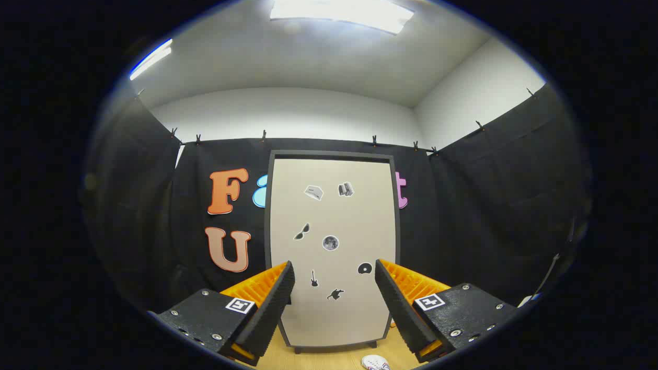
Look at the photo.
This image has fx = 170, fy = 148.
Question: Now determine: the surface at column 255, row 189 or the surface at column 356, row 89, which is farther from the camera?
Answer: the surface at column 356, row 89

Question: depth check: the surface at column 211, row 172 vs the surface at column 321, row 227, which is farther
Answer: the surface at column 211, row 172

Question: Measure how far the surface at column 356, row 89 and the surface at column 316, row 75 are from each other.
Answer: 20.9 inches

Question: Which of these is closer to the viewer: the surface at column 411, row 227 or the surface at column 316, row 75?
Answer: the surface at column 411, row 227

Question: Report the depth value at the surface at column 291, row 79.
Answer: 63.0 inches

Question: Measure the straight-line distance from the surface at column 321, row 227 to the surface at column 291, row 79.
Answer: 77.5 inches

